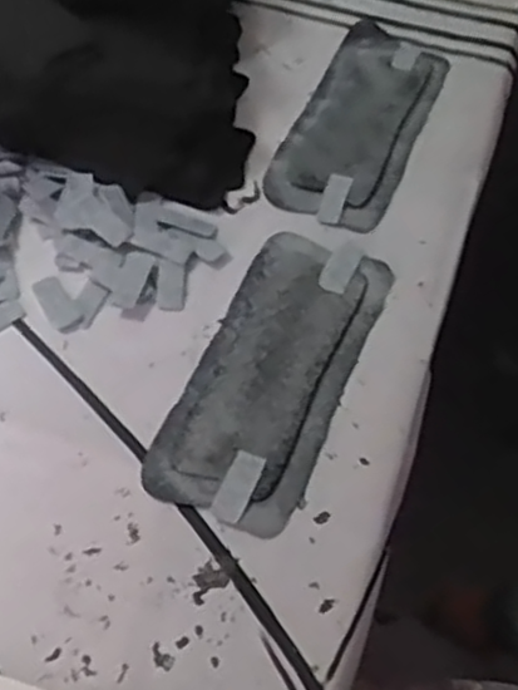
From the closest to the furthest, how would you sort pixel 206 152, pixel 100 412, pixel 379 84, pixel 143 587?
pixel 143 587, pixel 100 412, pixel 206 152, pixel 379 84

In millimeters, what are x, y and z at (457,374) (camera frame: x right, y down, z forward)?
(386, 58, 1626)

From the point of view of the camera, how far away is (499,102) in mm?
768

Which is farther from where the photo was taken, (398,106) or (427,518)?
(427,518)

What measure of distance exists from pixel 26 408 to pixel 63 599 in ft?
0.44

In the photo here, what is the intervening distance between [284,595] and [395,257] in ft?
0.91

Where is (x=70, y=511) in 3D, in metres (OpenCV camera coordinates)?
(-0.116, 0.103, 0.516)

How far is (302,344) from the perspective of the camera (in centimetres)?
59.0

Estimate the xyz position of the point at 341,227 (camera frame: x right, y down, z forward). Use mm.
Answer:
(65, -91, 663)

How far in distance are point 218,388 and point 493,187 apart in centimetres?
105.3

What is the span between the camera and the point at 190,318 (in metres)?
0.60

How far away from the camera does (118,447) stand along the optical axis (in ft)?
1.77

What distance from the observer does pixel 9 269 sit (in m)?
0.62

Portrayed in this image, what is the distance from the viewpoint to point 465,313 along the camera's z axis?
1581 mm

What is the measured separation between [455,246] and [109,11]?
0.32m

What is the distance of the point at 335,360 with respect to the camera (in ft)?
1.92

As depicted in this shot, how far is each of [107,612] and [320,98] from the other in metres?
0.48

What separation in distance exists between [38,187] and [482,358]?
3.709 ft

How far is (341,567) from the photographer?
0.50 m

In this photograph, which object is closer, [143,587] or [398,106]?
[143,587]

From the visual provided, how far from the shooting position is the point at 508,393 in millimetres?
1602

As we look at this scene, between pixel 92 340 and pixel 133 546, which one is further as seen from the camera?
pixel 92 340

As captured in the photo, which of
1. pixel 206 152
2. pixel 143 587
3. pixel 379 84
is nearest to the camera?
pixel 143 587
